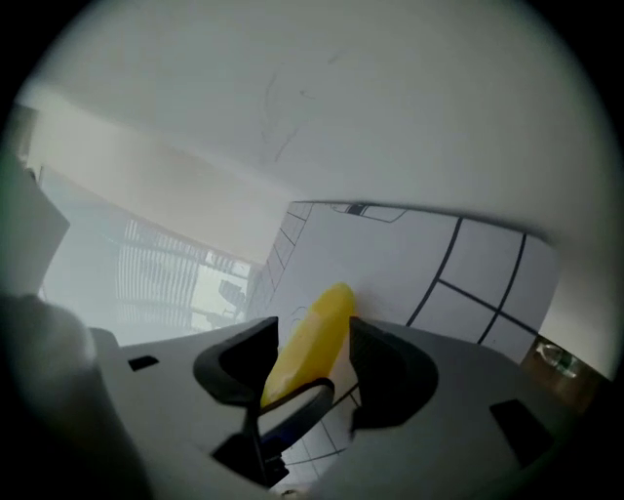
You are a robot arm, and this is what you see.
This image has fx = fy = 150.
Which object has the greater depth, point (x=259, y=113) or point (x=210, y=292)?
1) point (x=259, y=113)
2) point (x=210, y=292)
2
Please tell me the depth of point (x=422, y=302) as seen from the camera.
1) 5.6 cm
2) 9.4 cm
2
Point (x=440, y=271) further away than point (x=222, y=152)?
1) No
2) Yes
1
I want to know how far point (x=236, y=216) is from the camera.
1) 49.0 cm
2) 34.3 cm
1
Distance, point (x=210, y=292) to point (x=259, y=113)?
1) 35.1 cm
2) 66.4 cm
2
